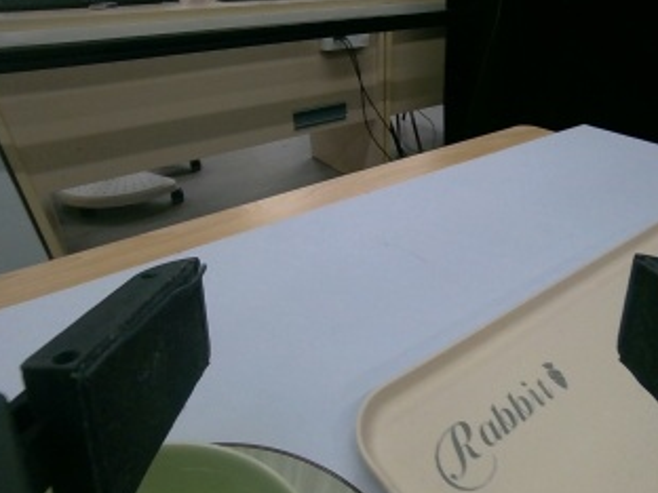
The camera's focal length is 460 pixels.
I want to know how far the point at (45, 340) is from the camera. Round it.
31cm
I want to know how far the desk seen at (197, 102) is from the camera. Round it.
132cm
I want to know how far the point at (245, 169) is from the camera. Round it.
206cm
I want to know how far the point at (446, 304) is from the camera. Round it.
32cm
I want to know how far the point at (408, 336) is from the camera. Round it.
29cm
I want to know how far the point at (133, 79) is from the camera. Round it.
122cm
